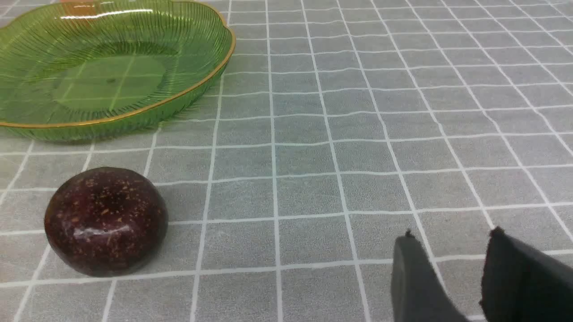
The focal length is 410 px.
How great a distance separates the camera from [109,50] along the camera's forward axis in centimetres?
45.0

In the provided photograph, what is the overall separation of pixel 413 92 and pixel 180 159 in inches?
9.20

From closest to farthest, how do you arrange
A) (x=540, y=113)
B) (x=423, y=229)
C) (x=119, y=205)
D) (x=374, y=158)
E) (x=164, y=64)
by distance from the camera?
(x=119, y=205) < (x=423, y=229) < (x=374, y=158) < (x=540, y=113) < (x=164, y=64)

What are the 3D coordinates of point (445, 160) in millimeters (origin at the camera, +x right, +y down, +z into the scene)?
(123, -6, 333)

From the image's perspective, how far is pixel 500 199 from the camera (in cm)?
30.2

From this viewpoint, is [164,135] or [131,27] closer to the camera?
[164,135]

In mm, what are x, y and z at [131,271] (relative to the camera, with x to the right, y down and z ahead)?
(-102, 65, 254)

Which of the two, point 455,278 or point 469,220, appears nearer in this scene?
point 455,278

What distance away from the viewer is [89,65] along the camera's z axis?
1.405ft

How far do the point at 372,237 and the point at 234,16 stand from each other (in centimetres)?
38.1

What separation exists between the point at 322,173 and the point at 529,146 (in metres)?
0.182

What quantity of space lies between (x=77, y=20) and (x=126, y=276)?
13.22 inches

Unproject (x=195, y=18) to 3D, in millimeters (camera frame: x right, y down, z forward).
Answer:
(-110, -166, 451)

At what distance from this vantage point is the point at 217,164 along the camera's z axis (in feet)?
1.073

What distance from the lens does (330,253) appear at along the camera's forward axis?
26.5 cm

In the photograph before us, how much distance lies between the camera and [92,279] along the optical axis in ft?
0.822

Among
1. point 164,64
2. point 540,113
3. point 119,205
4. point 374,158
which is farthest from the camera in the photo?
point 164,64

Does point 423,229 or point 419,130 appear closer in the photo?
point 423,229

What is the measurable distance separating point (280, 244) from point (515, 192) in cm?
18.3

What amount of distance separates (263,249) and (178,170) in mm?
104

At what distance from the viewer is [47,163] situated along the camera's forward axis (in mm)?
326

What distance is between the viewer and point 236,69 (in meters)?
0.436

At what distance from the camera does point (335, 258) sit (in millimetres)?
263
